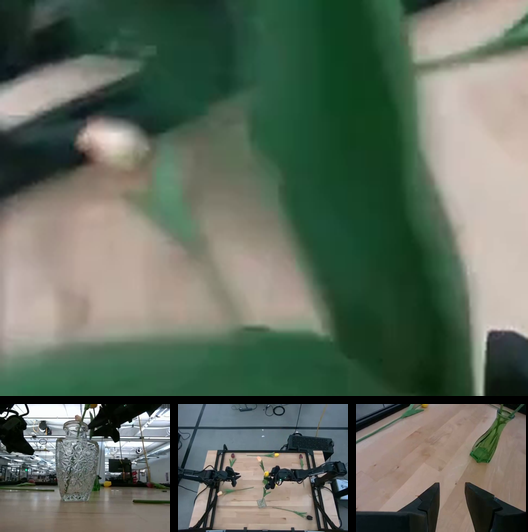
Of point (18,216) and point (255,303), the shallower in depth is point (255,303).
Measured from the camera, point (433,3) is 55.4 centimetres away.
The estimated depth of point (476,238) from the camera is 37.4 centimetres.
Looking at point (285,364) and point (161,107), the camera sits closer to point (285,364).
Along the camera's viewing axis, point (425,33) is 53.1 centimetres out.
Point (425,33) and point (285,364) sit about 48.0 centimetres from each other.
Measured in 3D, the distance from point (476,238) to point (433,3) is 25.2 centimetres.
